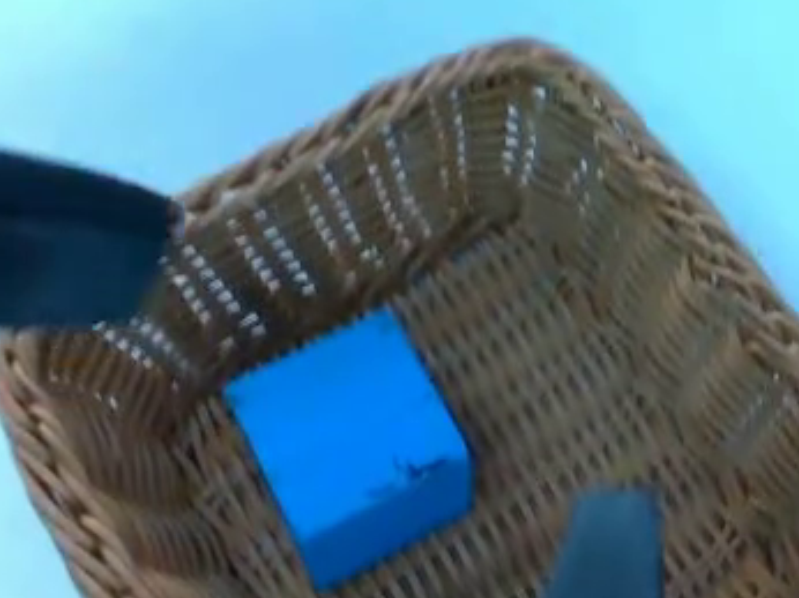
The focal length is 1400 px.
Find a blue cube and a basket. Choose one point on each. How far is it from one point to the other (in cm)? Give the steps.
Blue cube: pixel (349, 428), depth ≈ 37.5 cm
Basket: pixel (606, 342), depth ≈ 44.4 cm
Offset in the image plane ≈ 7.2 cm
Depth offset = 44.4 - 37.5 = 6.9 cm
Straight-line distance = √(offset in the image plane² + depth offset²) = √(7.2² + 6.9²) = 10.0 cm
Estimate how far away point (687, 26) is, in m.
0.515
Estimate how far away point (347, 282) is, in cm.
44.6
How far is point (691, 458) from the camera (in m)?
0.426
